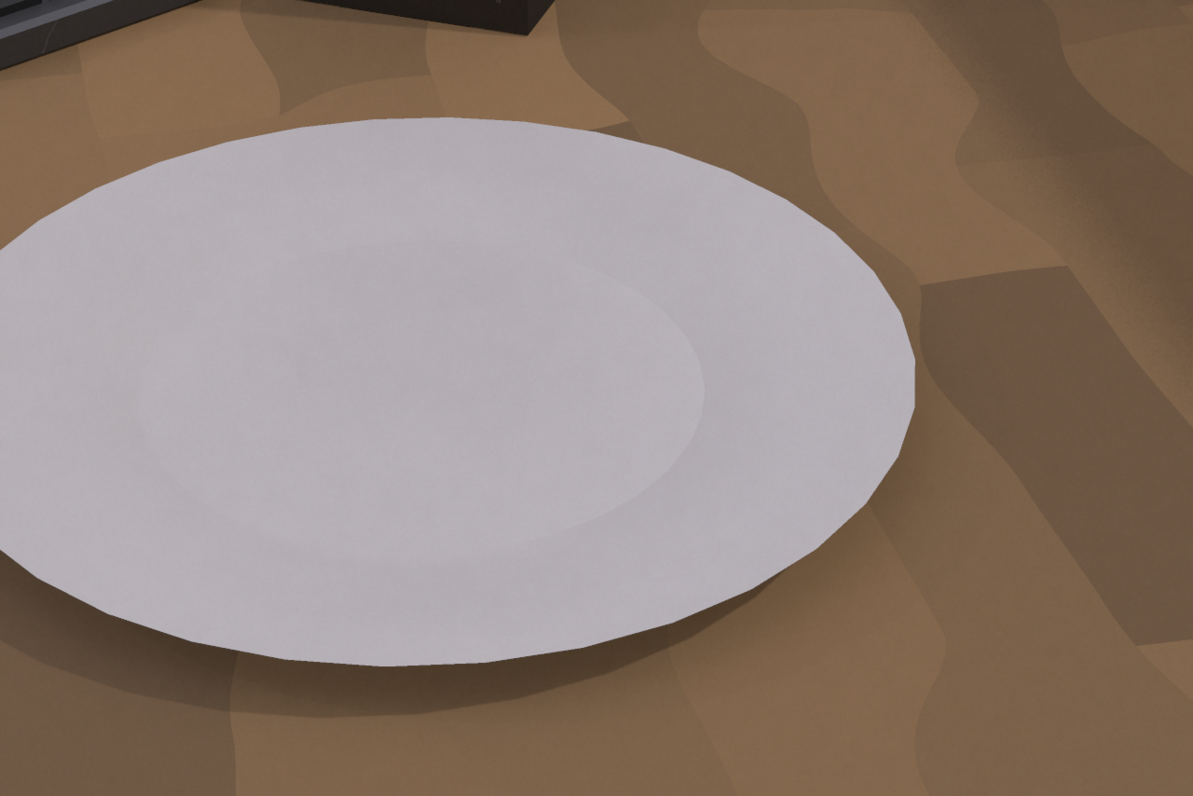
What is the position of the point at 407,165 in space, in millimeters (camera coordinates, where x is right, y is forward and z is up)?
(-55, 815, 68)

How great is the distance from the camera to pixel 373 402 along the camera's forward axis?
726 mm

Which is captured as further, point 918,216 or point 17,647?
point 918,216

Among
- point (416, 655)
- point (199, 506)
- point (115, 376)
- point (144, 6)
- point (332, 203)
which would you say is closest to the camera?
point (416, 655)

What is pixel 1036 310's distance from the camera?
774 mm

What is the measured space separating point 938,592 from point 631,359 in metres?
0.119

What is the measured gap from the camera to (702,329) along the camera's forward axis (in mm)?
754

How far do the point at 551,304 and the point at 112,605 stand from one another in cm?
17.8

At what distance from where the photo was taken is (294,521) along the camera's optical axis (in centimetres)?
68.2

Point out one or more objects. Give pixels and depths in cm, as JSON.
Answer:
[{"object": "plate", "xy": [434, 391], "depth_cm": 73.1}]

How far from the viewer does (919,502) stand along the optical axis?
0.698 m

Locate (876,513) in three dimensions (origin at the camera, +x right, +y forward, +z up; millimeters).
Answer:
(70, 695, -29)

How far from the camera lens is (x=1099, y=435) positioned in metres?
0.724

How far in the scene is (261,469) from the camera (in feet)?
2.298

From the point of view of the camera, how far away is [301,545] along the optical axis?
2.209 feet

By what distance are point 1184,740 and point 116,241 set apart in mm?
329

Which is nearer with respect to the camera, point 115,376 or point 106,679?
point 106,679

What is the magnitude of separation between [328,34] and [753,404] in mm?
259
